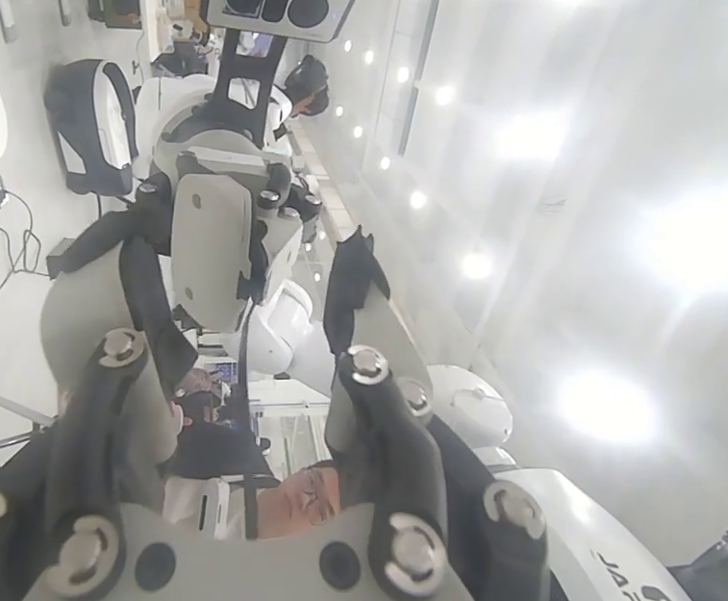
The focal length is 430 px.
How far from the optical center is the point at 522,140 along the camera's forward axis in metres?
4.678

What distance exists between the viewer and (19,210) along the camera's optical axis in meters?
1.534

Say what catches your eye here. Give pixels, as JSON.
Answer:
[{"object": "thin dark strip", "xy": [246, 423]}]

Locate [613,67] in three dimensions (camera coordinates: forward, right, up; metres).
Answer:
(3.954, 1.942, 1.943)

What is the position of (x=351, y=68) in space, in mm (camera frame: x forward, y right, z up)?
(6452, -241, 3605)

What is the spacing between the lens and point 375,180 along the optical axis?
667.6cm

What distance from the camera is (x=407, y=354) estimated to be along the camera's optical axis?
11.2cm

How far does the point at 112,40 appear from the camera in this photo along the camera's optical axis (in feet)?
8.329

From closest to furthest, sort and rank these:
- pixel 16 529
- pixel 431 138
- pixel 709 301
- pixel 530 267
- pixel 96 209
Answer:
pixel 16 529
pixel 96 209
pixel 709 301
pixel 530 267
pixel 431 138

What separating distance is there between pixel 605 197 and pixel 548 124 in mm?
905

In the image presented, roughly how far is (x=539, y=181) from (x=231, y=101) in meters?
4.771

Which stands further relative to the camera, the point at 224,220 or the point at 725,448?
the point at 725,448

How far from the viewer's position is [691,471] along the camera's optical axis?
377.0 centimetres

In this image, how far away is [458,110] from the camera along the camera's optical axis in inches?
210.13

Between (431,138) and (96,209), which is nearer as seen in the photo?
(96,209)

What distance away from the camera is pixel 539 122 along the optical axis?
14.815ft

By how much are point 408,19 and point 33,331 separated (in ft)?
20.281

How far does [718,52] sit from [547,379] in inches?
110.56
